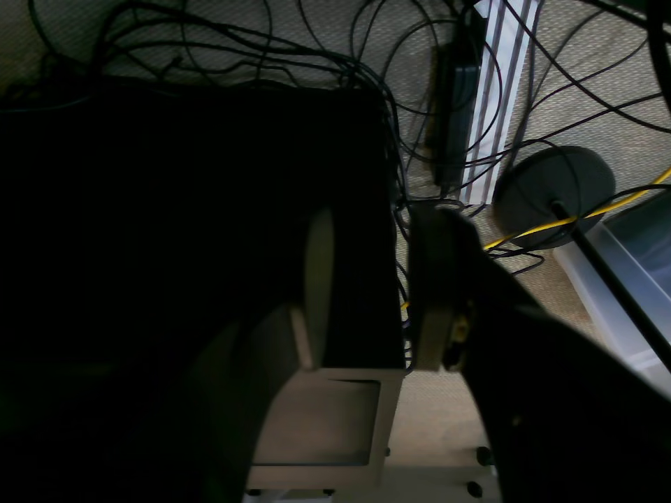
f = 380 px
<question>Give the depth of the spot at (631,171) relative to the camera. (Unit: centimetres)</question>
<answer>Approx. 65.4 cm.</answer>
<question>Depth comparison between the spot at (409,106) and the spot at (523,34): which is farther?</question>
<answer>The spot at (409,106).</answer>
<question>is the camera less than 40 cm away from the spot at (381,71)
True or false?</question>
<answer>False.</answer>
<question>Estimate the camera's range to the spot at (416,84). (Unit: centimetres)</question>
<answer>Approx. 58.6 cm.</answer>
